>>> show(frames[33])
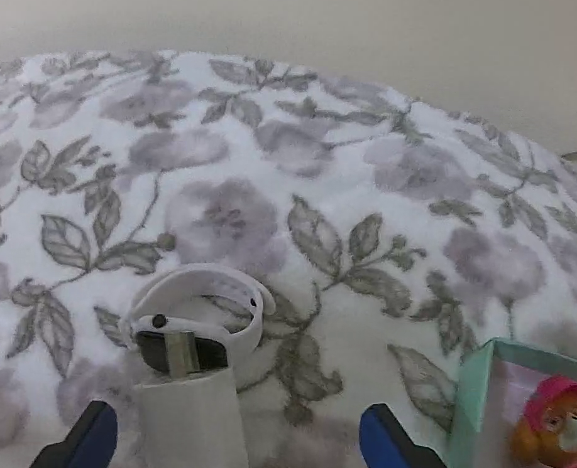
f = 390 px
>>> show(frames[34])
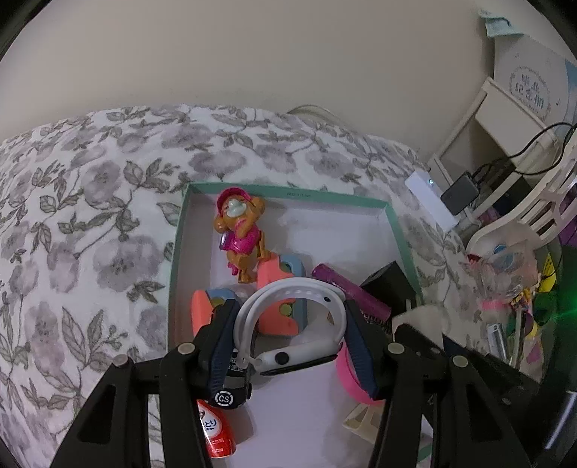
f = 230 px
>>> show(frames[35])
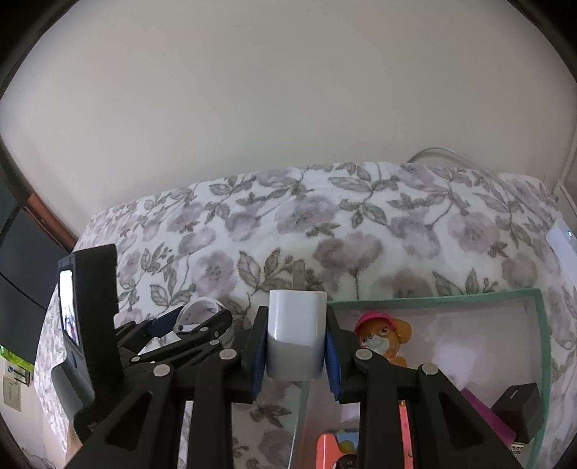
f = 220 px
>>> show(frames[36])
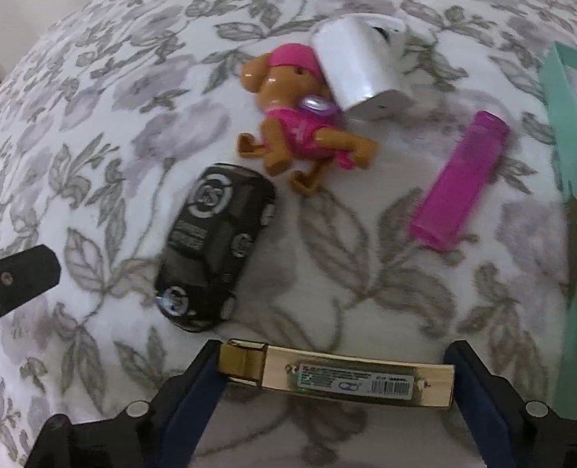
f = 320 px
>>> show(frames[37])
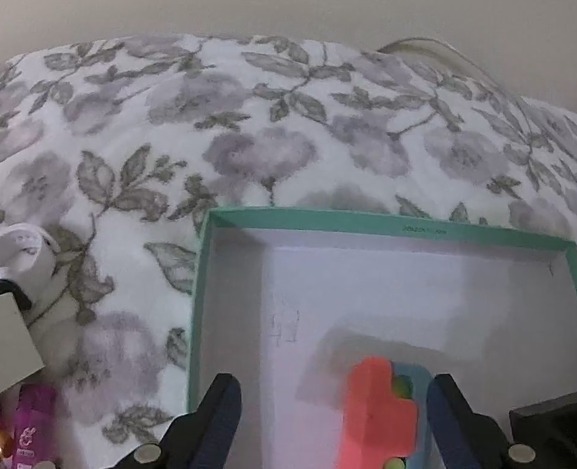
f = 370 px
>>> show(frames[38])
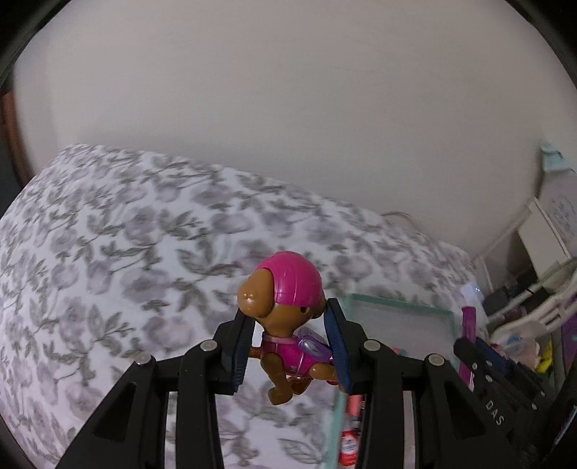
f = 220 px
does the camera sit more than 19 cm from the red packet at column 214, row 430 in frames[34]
No.
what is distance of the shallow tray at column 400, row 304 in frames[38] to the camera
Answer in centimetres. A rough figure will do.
30
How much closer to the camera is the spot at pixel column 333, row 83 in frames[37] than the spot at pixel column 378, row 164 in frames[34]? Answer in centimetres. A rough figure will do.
8
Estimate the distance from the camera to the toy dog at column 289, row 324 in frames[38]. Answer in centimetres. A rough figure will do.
9
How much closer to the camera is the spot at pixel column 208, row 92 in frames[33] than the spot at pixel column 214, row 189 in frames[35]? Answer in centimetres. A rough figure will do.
7
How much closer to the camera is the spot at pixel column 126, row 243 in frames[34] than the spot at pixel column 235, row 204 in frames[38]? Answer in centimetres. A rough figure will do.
19
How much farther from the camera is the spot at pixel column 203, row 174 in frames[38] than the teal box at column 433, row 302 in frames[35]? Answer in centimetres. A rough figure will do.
25
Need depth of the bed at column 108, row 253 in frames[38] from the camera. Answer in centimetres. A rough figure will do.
26
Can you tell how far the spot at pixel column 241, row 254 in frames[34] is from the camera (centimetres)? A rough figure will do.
18
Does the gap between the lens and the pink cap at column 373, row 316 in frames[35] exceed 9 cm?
Yes.
